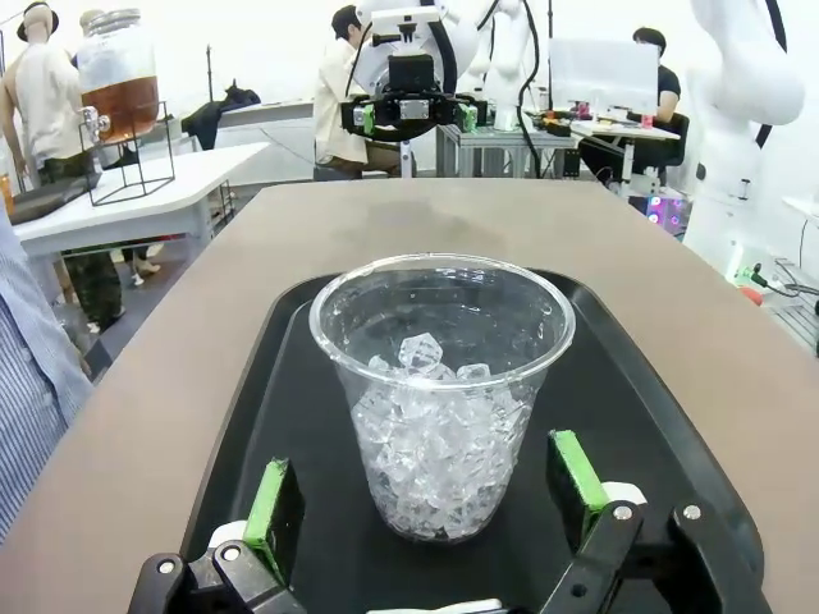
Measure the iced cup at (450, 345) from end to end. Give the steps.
Actual span ≈ 11.0 cm
Opposite edges: (417, 255), (505, 492)
Span in pixels = √((505 - 417)² + (492 - 255)²) = 253 px
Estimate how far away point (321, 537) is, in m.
0.201
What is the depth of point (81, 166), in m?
1.593
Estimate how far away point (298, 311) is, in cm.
37.2
